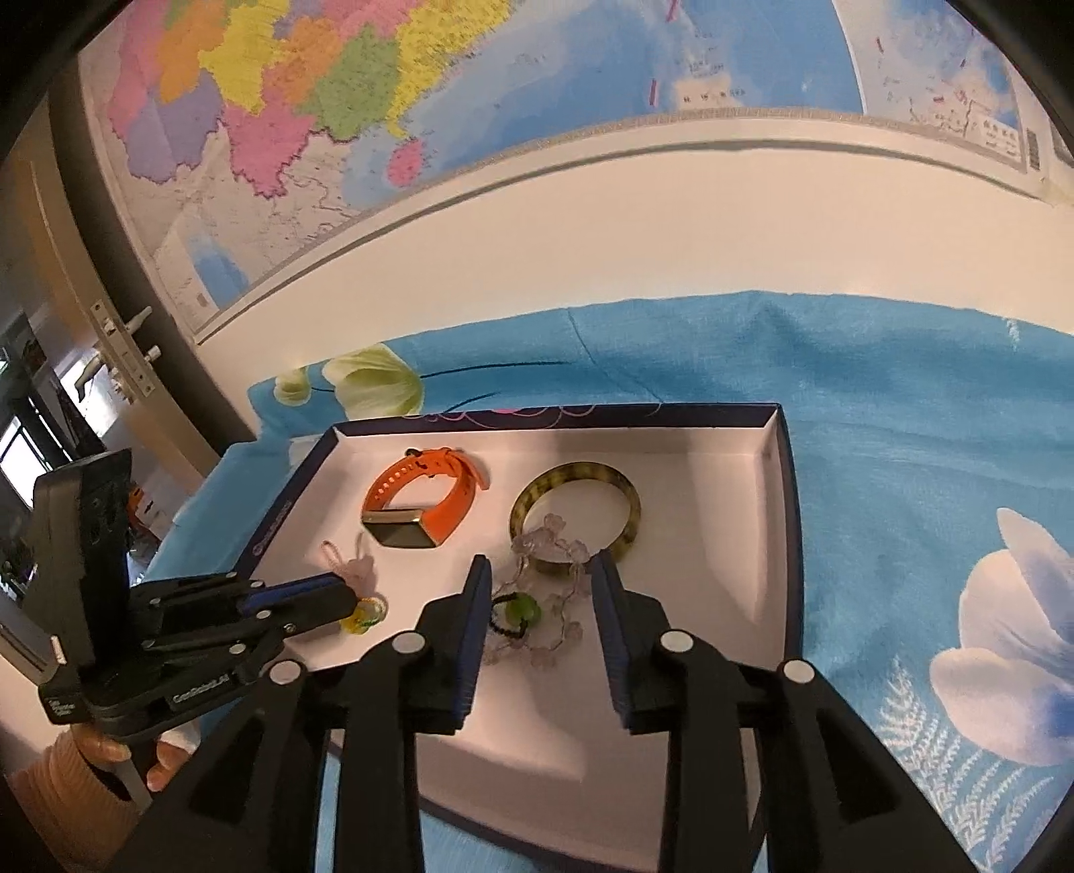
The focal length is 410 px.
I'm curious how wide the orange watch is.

Approx. 0.068 m

